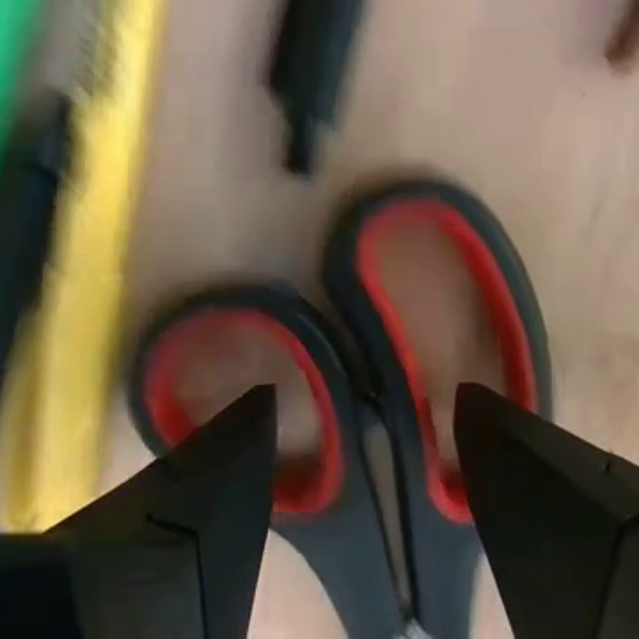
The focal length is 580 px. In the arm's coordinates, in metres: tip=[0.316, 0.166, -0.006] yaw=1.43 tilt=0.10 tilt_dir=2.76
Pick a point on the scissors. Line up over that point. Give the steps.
Scissors: pixel (368, 389)
Spot straight below the gripper: (381, 418)
Error right in the image ≈ -0.002 m
Error up in the image ≈ 0.006 m
Image right, in the arm's axes = (cos(yaw), sin(yaw)) = (cos(1.43), sin(1.43)) = (0.140, 0.990)
Image up, in the arm's axes = (-sin(yaw), cos(yaw)) = (-0.990, 0.140)
Move = error right · image right + error up · image up = -0.002 · (0.140, 0.990) + 0.006 · (-0.990, 0.140) = (-0.006, -0.001) m
Goal = tip + move = (0.316, 0.166) + (-0.006, -0.001) = (0.310, 0.165) m
Distance to move = √((-0.006)² + (-0.001)²) = 0.006 m
Lined up before the move (within 0.02 m)? 0.006 < 0.02, so yes
